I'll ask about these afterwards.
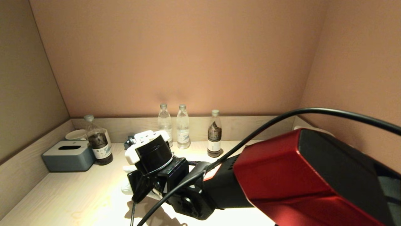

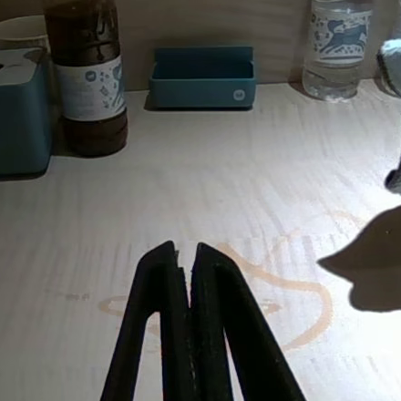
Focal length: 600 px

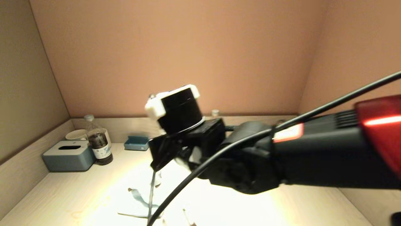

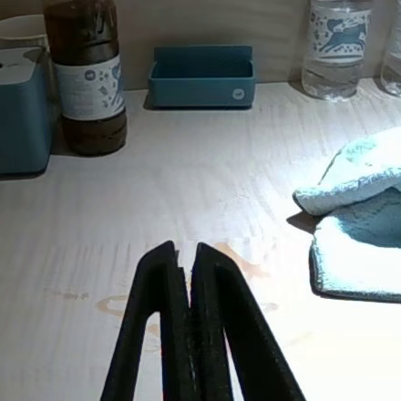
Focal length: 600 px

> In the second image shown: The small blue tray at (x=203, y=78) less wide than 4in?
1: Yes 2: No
1
